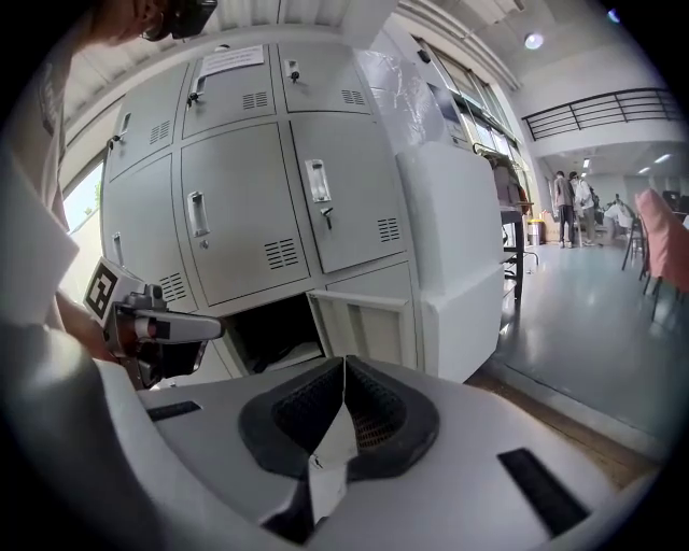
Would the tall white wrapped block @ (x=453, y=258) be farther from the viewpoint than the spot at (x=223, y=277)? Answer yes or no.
yes
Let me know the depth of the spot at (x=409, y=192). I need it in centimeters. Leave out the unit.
46.3
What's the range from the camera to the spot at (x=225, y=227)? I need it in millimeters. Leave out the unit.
315
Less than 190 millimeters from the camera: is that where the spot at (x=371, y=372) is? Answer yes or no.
yes
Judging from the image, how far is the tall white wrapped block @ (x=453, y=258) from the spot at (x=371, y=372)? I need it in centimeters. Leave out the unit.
52.5
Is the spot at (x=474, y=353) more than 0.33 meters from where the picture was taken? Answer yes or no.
yes
